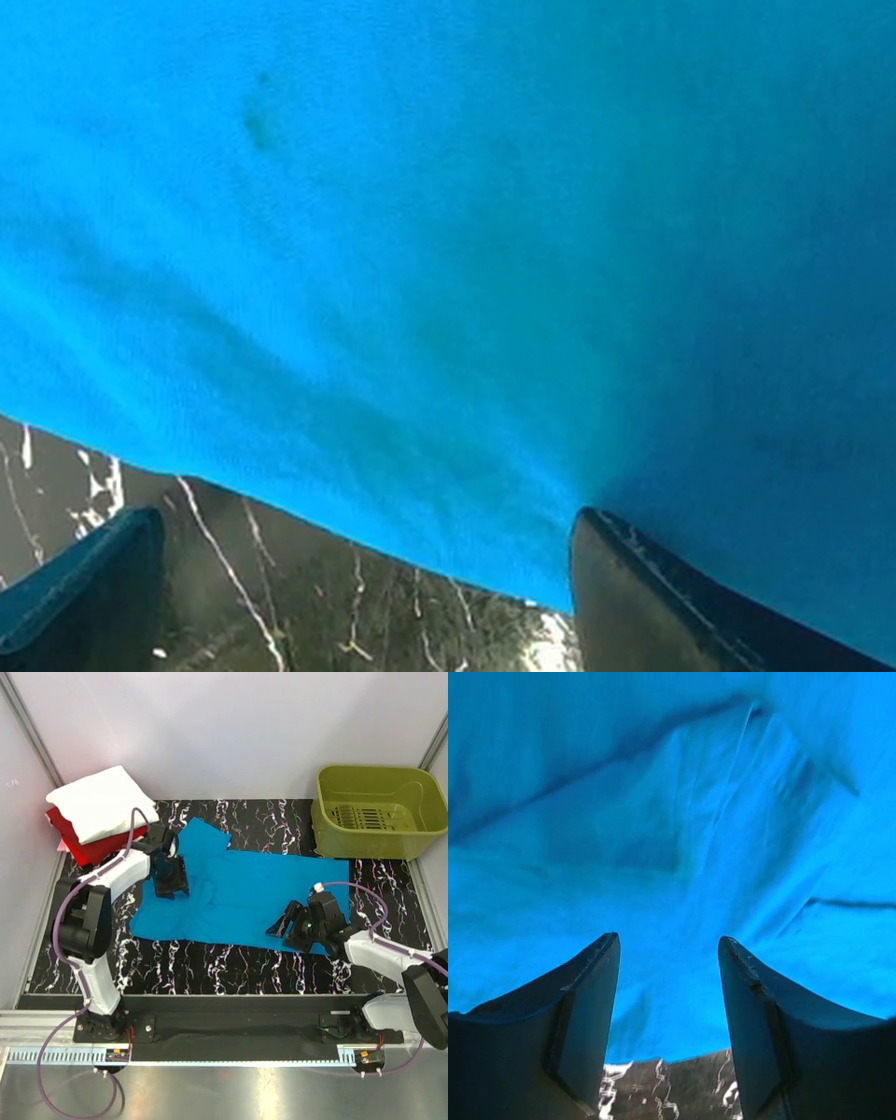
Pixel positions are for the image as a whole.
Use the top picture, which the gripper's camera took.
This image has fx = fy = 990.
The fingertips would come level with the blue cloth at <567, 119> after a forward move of 3.4cm.
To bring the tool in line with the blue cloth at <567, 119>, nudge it right.
